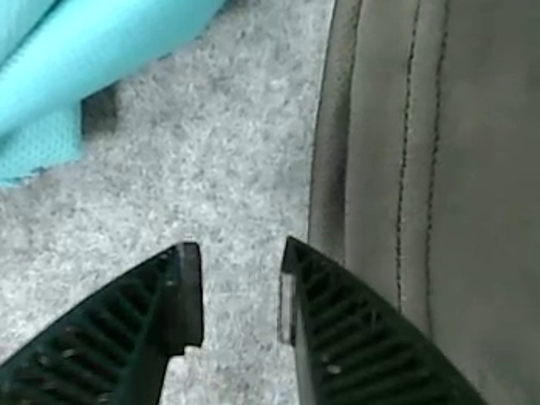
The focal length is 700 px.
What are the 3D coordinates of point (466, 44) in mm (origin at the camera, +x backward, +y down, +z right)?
(-155, -35, 43)

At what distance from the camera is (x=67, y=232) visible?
0.161 meters

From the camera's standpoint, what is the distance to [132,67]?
127 mm

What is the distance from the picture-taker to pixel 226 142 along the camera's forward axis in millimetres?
157

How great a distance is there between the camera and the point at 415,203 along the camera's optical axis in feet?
0.531

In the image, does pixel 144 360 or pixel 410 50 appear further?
pixel 410 50

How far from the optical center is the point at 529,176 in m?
0.163

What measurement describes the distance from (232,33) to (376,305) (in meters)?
0.070

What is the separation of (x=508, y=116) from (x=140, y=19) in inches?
3.42

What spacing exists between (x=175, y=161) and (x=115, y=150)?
0.045 feet

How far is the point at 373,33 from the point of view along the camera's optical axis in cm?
15.1

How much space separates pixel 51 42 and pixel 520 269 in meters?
0.116

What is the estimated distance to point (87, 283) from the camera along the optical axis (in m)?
0.164

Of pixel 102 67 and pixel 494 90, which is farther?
pixel 494 90

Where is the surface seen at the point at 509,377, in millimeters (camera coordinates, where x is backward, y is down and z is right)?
(-171, 40, 55)

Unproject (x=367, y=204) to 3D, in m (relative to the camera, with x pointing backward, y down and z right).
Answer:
(-0.160, 0.000, 0.022)

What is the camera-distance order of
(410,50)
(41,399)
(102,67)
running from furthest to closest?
(410,50), (102,67), (41,399)

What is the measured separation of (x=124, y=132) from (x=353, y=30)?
5.5 cm

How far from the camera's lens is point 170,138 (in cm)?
15.6

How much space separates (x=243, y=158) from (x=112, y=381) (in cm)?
7.3

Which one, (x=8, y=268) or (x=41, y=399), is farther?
(x=8, y=268)

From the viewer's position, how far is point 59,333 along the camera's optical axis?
0.332ft

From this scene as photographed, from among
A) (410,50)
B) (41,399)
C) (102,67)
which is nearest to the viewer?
(41,399)
